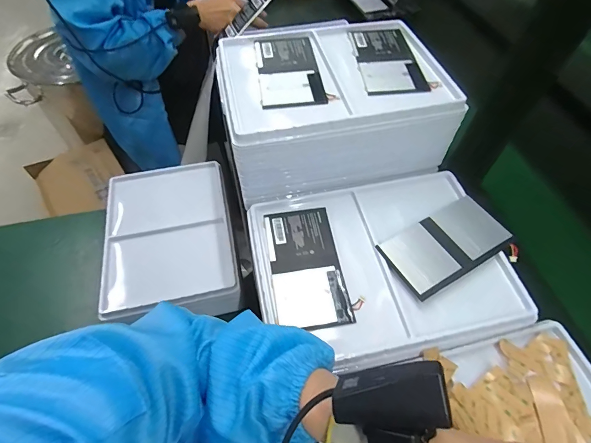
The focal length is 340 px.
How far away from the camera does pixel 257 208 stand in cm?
50.7

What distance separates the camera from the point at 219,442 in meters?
0.46

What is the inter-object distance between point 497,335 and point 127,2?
901 mm

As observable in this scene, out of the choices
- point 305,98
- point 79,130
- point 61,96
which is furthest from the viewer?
point 79,130

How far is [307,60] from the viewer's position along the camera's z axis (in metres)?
0.54

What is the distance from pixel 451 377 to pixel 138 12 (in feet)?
2.96

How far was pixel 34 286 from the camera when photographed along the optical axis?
77.6 cm

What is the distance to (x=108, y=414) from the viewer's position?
22.1 centimetres

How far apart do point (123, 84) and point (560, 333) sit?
989 millimetres

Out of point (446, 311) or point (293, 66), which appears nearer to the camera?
point (446, 311)

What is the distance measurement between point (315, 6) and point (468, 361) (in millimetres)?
1056

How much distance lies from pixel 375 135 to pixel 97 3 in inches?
23.94

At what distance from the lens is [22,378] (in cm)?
21.2

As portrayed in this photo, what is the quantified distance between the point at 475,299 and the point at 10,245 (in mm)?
950

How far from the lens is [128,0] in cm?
72.5

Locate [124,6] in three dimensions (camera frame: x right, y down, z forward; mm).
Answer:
(-358, -452, 722)

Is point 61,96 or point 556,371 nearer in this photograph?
point 556,371

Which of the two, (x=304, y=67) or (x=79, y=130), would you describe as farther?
(x=79, y=130)

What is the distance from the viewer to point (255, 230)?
0.49m

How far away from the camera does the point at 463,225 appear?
0.49 meters

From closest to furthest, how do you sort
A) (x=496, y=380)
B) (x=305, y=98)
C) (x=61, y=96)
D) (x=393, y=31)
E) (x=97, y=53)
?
(x=496, y=380)
(x=305, y=98)
(x=393, y=31)
(x=97, y=53)
(x=61, y=96)

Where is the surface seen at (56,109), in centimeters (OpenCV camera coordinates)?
(-88.9, -41.8, 128.0)

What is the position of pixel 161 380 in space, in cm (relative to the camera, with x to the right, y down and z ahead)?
(-9.8, 11.7, 25.3)
